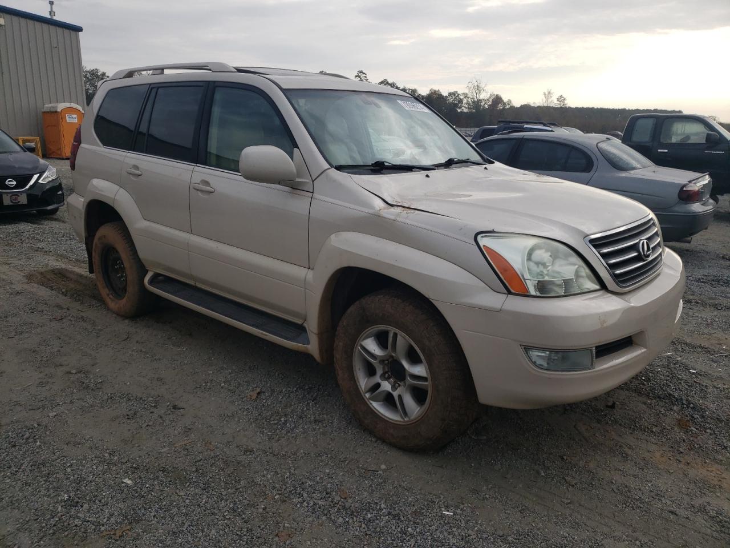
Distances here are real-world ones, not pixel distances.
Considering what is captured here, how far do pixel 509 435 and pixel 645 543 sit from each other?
3.07 feet

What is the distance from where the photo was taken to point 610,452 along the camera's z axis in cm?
313

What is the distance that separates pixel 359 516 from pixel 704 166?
1072cm

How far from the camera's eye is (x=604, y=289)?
2756mm

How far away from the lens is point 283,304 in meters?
3.53

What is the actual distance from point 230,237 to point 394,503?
76.5 inches

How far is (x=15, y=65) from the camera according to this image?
18.6 m

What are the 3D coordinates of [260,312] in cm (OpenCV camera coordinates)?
(-68, 25, 380)

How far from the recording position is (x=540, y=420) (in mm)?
3432

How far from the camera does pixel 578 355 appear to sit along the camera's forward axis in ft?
8.49

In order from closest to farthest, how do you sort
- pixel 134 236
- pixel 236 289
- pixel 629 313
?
pixel 629 313 < pixel 236 289 < pixel 134 236

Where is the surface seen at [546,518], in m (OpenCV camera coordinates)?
(0.81, 1.08, 2.62)

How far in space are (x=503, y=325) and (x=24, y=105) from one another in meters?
20.8

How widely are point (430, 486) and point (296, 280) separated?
1.33 meters

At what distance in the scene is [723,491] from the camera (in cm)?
280

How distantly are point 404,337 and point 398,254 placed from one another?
0.41 metres

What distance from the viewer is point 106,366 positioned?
4.11 m

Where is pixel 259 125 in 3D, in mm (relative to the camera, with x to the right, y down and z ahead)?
(-659, -927, 3688)

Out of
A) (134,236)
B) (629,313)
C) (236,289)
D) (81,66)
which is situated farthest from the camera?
(81,66)

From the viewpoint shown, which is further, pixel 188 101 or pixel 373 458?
pixel 188 101

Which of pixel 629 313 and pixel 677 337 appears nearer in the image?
pixel 629 313

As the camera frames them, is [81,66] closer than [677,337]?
No

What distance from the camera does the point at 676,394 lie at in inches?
147
